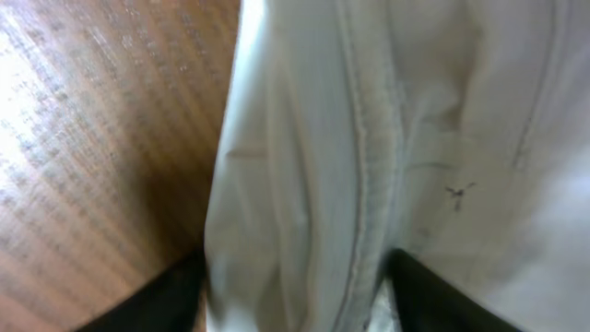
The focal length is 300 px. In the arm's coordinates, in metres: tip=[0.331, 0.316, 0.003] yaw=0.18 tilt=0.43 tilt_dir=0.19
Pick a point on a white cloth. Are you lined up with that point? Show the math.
White cloth: pixel (404, 98)
Spot straight below the gripper: (291, 274)
Error right in the picture ≈ 0.025 m
Error up in the picture ≈ 0.055 m
Picture right, in the arm's axes = (cos(yaw), sin(yaw)) = (cos(0.18), sin(0.18)) = (0.984, 0.179)
Picture up, in the arm's axes = (-sin(yaw), cos(yaw)) = (-0.179, 0.984)
Move = error right * picture right + error up * picture up = 0.025 * (0.984, 0.179) + 0.055 * (-0.179, 0.984) = (0.015, 0.059) m
New position = tip + move = (0.331, 0.316) + (0.015, 0.059) = (0.346, 0.375) m
Length of the move = sqrt(0.015^2 + 0.059^2) = 0.061 m
Lined up (within 0.02 m)? 0.061 >= 0.02, so no
